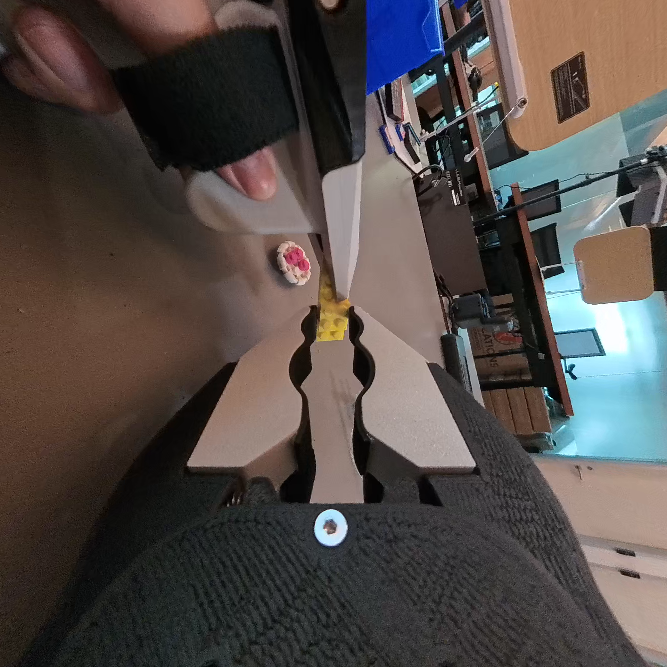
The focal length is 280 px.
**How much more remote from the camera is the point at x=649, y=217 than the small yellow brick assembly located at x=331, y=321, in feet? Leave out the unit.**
3.6

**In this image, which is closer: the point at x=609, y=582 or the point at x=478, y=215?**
point at x=478, y=215

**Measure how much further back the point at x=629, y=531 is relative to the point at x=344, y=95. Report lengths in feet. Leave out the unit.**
9.7

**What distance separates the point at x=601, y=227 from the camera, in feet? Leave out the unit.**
9.0

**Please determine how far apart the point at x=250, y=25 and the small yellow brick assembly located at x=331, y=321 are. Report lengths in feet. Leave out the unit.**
0.3

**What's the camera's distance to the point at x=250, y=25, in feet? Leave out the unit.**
0.2

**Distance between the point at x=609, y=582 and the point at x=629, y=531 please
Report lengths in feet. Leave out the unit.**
2.2

